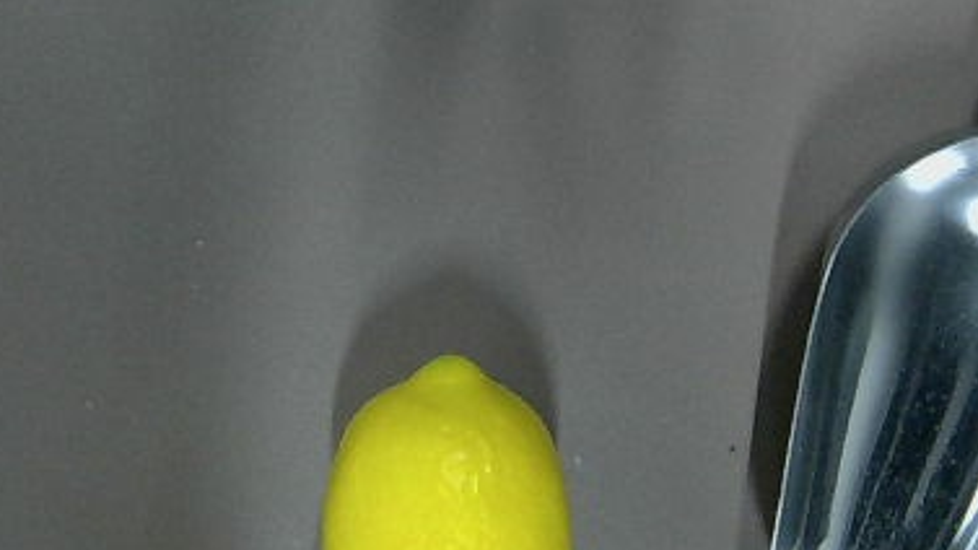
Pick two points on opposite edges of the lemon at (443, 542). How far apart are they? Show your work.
True size ≈ 6.2 cm
Endpoints: (322, 542), (569, 542)
Size in the image = 569 - 322 = 247 px
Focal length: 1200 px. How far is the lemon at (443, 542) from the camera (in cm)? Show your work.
Depth = focal length × true size / size in the image = 1200 × 6.2 / 247 = 30.1 cm
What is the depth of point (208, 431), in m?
0.343
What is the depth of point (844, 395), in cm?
33.4
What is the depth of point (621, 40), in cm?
35.3
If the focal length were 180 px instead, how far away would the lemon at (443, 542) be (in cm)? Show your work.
Depth = focal length × true size / size in the image = 180 × 6.2 / 247 = 4.5 cm
